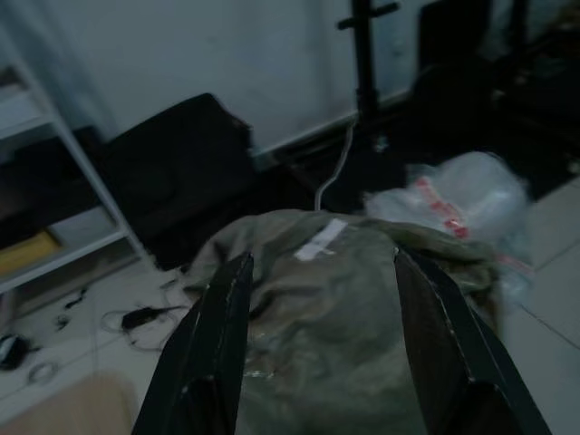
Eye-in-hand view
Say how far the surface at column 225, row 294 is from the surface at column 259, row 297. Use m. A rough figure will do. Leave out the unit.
0.55
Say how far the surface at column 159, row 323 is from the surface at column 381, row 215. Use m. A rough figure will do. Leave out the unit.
0.76
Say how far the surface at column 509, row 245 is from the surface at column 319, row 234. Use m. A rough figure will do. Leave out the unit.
0.69
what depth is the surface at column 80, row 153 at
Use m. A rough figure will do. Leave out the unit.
1.09
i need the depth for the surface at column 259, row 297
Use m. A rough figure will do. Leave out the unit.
0.62
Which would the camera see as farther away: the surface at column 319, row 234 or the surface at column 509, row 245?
surface at column 509, row 245
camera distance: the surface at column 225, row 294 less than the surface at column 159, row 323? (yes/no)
Yes
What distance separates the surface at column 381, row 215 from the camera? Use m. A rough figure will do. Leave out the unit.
1.01
